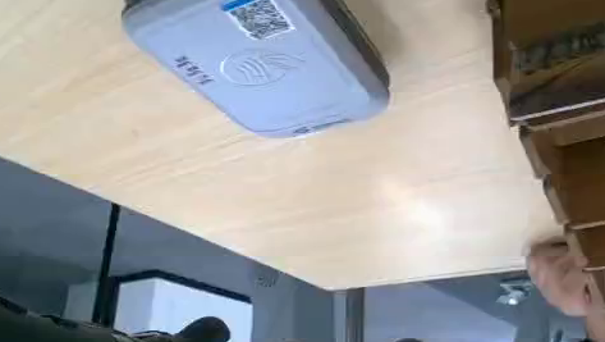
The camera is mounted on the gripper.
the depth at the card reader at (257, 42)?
Approx. 25 cm.
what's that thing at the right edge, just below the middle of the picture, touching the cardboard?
it looks like a person's hand.
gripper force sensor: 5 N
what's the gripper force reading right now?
5 N
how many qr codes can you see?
just one
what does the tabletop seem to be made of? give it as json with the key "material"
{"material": "wood"}
